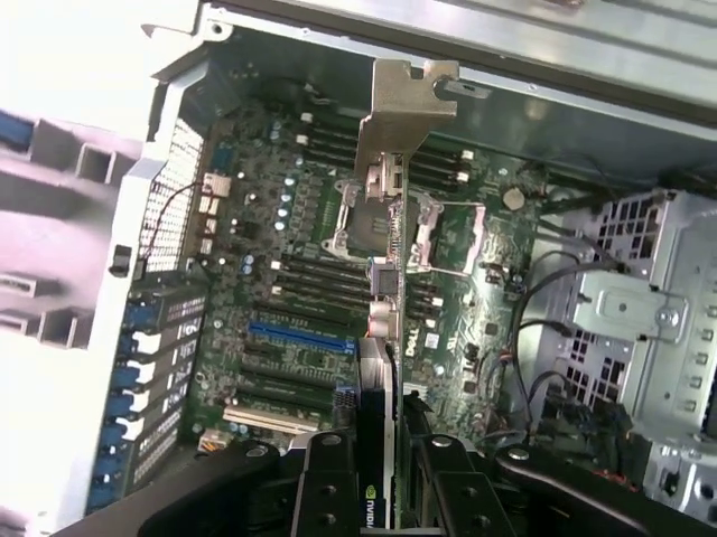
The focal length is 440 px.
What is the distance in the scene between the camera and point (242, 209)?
404 millimetres

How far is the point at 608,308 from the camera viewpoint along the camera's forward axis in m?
0.335

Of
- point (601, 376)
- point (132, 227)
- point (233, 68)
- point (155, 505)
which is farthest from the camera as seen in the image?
point (601, 376)

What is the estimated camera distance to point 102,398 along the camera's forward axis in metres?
0.257

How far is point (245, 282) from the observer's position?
40.6 cm

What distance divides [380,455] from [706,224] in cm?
34.3

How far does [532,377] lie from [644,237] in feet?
0.533

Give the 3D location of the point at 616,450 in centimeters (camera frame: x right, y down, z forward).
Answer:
(20.0, 13.6, 33.6)

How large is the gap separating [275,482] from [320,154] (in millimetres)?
344

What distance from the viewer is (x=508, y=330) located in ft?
1.362

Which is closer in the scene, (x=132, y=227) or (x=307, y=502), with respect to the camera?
(x=307, y=502)

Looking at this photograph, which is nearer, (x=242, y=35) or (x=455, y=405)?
(x=242, y=35)

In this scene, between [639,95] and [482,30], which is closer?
[639,95]

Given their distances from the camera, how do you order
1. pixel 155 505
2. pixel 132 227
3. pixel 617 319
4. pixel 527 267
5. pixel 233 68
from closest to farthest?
pixel 155 505, pixel 132 227, pixel 233 68, pixel 617 319, pixel 527 267

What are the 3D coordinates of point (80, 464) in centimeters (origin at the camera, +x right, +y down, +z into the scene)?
(-16.4, 11.3, 25.8)

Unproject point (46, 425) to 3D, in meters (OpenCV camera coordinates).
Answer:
(-0.302, 0.148, 0.424)

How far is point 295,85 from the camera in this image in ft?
1.168

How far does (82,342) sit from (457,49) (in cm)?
38.8

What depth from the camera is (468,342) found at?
412mm

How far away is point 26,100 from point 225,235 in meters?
0.237

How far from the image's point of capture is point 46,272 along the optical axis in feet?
1.363

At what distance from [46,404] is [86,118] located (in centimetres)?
28.0

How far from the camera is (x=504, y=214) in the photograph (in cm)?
41.1
